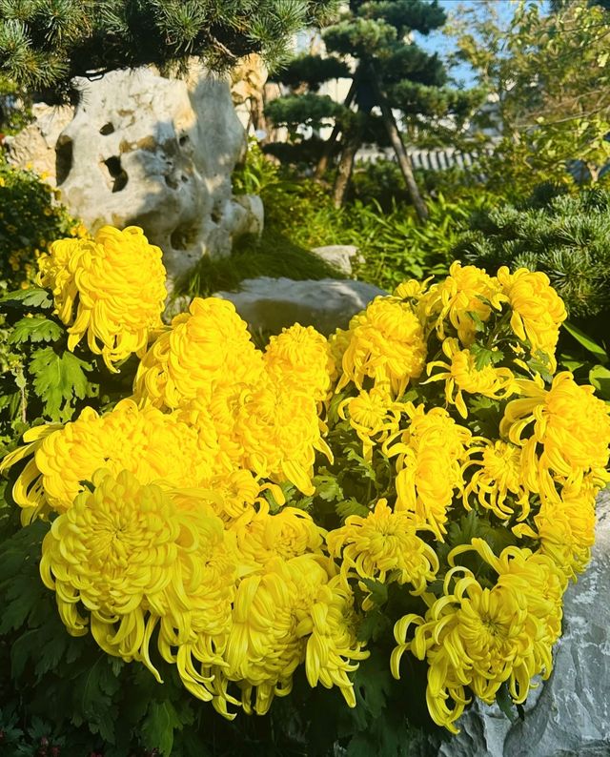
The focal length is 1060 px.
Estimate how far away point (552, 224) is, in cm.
264.4
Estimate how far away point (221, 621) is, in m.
1.717
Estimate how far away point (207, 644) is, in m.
1.718
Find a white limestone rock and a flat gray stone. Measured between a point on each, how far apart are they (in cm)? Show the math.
White limestone rock: pixel (157, 161), depth ≈ 331.3 cm
Flat gray stone: pixel (300, 301), depth ≈ 328.9 cm
Gap in the image plane ≈ 62.6 cm
Depth gap = 331.3 − 328.9 = 2.4 cm
Total distance = √(gap in the image plane² + depth gap²) = √(62.6² + 2.4²) = 62.6 cm
